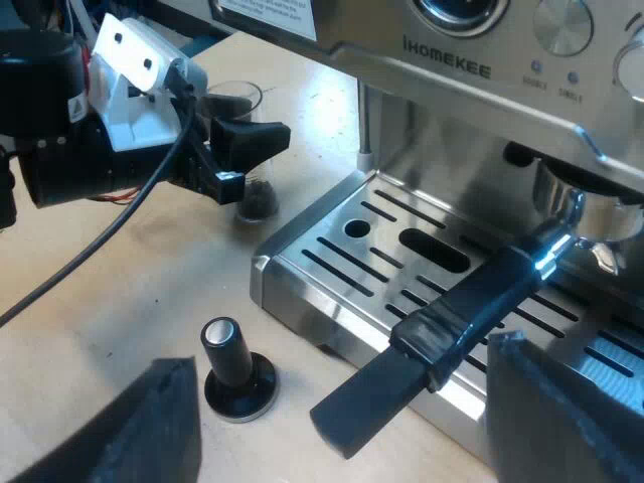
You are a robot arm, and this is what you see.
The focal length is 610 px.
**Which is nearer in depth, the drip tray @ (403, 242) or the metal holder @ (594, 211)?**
the metal holder

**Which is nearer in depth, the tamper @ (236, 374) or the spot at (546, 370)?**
the spot at (546, 370)

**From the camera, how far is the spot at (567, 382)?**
3.6 in

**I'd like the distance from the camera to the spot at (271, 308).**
17.9 in

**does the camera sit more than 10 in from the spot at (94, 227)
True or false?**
true

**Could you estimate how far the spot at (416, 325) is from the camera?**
10.1 in

